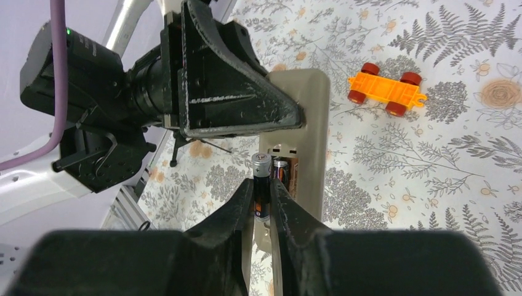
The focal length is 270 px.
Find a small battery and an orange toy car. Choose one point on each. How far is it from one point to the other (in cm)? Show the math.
Small battery: at (279, 169), depth ≈ 18.0 cm
Orange toy car: at (396, 92), depth ≈ 39.0 cm
Gap in the image plane ≈ 20.9 cm
Depth gap = 39.0 − 18.0 = 21.0 cm
Distance = √(gap in the image plane² + depth gap²) = √(20.9² + 21.0²) = 29.6 cm
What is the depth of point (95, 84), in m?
0.220
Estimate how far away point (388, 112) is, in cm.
41.2
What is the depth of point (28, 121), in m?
0.576
